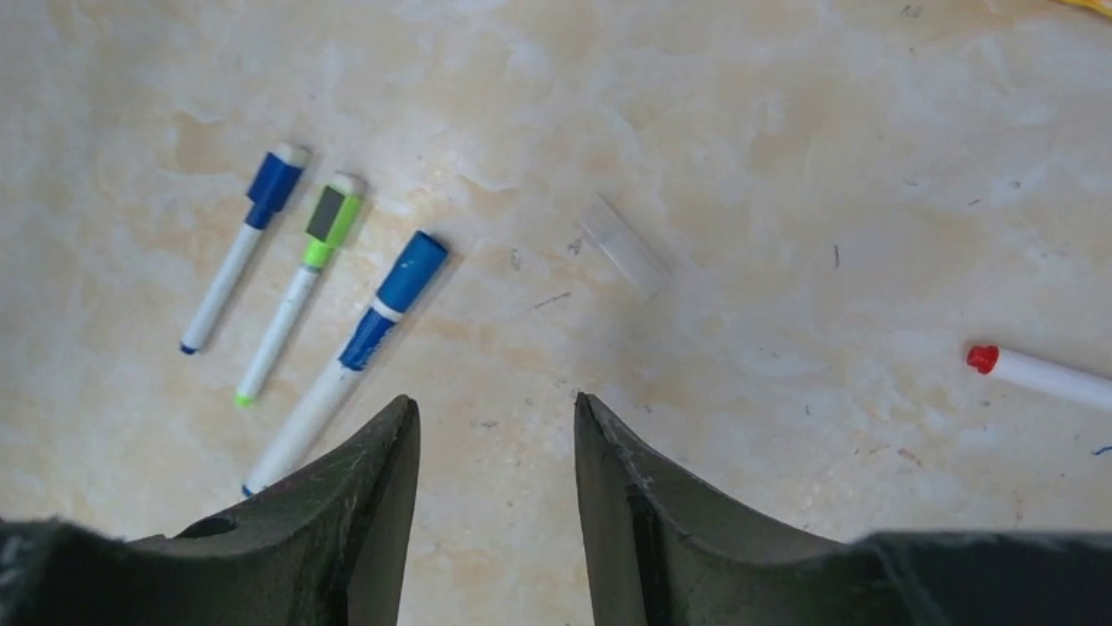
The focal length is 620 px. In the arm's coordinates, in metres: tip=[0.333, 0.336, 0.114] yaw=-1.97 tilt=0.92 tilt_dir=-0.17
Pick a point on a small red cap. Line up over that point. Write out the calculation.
Small red cap: at (985, 354)
Where the gripper would land: (572, 378)
Gap right in the picture ≈ 0.136 m
Gap up in the picture ≈ 0.012 m
Picture right, in the arm's axes = (cos(yaw), sin(yaw)) = (cos(-1.97), sin(-1.97)) = (-0.389, -0.921)
Picture up, in the arm's axes = (-sin(yaw), cos(yaw)) = (0.921, -0.389)
Move = gap right * picture right + gap up * picture up = 0.136 * (-0.389, -0.921) + 0.012 * (0.921, -0.389) = (-0.042, -0.130) m
Goal = tip + move = (0.333, 0.336) + (-0.042, -0.130) = (0.291, 0.206) m
Length of the move = sqrt((-0.042)^2 + (-0.130)^2) = 0.137 m
Lined up to begin with (within 0.02 m)? 0.137 >= 0.02, so no
